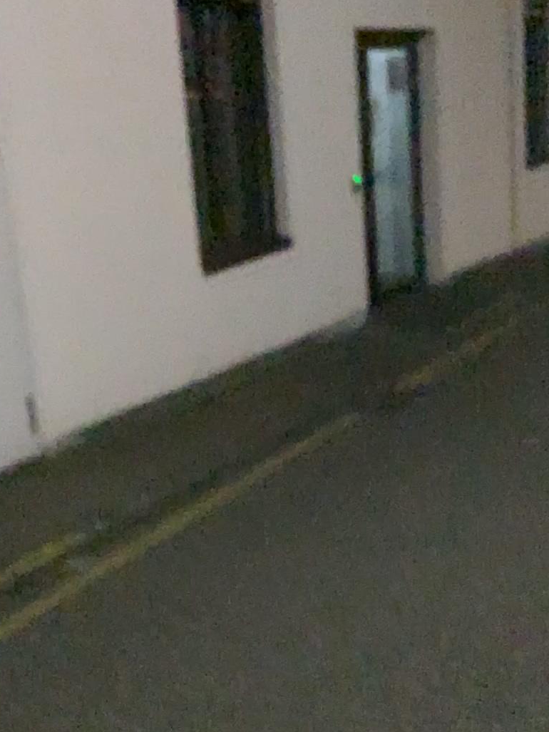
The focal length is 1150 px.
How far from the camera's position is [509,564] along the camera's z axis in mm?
3867

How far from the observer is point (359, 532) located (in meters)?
4.32

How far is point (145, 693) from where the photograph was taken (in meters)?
3.21

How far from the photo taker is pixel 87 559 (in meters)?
4.27

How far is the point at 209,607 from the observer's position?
12.4 feet

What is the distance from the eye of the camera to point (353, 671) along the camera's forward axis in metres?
3.23
